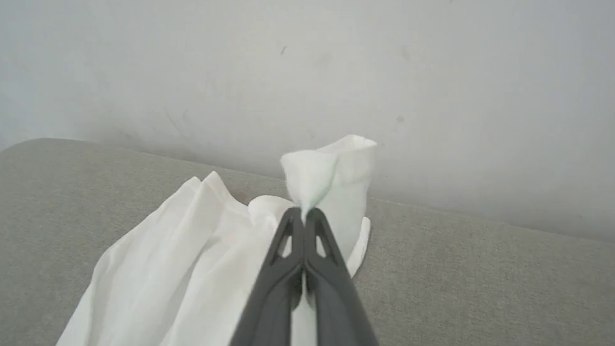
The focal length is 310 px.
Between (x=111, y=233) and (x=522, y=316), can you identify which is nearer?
(x=522, y=316)

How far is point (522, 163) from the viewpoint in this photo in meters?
0.403

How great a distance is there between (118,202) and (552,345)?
1.558 ft

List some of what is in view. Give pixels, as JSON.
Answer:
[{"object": "white cloth", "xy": [332, 172]}]

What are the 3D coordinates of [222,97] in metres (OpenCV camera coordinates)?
(-0.131, -0.117, 0.481)

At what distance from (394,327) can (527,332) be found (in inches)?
4.47

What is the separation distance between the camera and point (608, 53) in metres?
0.289

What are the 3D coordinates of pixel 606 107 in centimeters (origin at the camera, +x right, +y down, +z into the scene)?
(31.9, -7.0, 32.3)

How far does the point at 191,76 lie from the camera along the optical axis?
18.53 inches

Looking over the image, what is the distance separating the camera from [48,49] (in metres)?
0.526

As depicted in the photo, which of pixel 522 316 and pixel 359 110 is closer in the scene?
pixel 522 316

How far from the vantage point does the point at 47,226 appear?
0.365 meters

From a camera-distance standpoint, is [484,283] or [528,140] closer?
[484,283]

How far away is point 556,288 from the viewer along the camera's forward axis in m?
0.288

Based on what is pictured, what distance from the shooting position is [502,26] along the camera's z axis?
0.303 meters

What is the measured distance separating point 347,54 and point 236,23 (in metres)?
0.144

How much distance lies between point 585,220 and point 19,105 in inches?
43.79

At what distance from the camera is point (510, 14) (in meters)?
0.294
